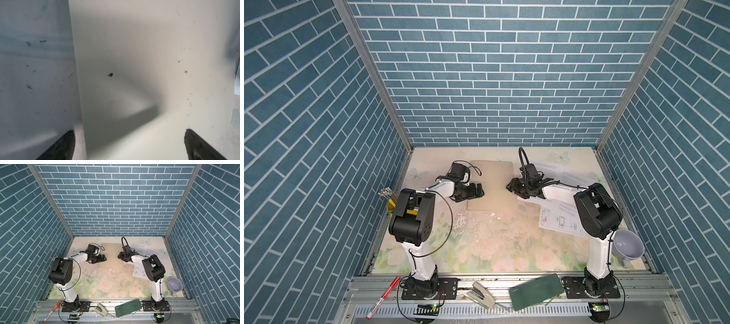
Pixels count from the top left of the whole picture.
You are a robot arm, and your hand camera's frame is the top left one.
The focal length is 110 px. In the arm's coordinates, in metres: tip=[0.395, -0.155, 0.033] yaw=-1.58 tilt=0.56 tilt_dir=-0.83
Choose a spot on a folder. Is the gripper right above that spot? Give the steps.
Folder: pixel (146, 30)
Where the gripper would land: (122, 124)
Offset right in the image ≈ 0.023 m
Offset up in the image ≈ 0.083 m
Image right, in the arm's axes = (cos(yaw), sin(yaw)) = (cos(-1.58), sin(-1.58)) = (-0.009, -1.000)
Image up, in the arm's axes = (-sin(yaw), cos(yaw)) = (1.000, -0.009)
Move = offset right × image right + offset up × image up = 0.023 × (-0.009, -1.000) + 0.083 × (1.000, -0.009) = (0.083, -0.024) m
Goal = tip + move = (0.395, -0.155) + (0.083, -0.024) = (0.478, -0.179) m
Distance to move = √(0.083² + (-0.024)²) = 0.086 m
Lined up (within 0.02 m)? 0.086 ≥ 0.02, so no
